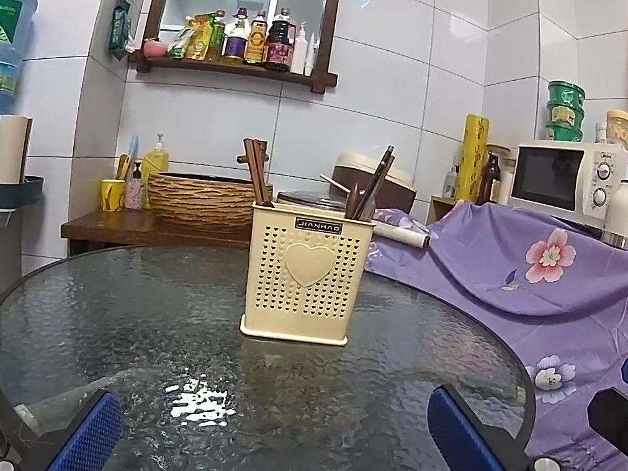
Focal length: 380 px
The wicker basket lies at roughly 0.974 metres from the camera.
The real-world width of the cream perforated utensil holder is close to 0.130 metres.
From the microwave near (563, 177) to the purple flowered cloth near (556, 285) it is 0.389 metres.
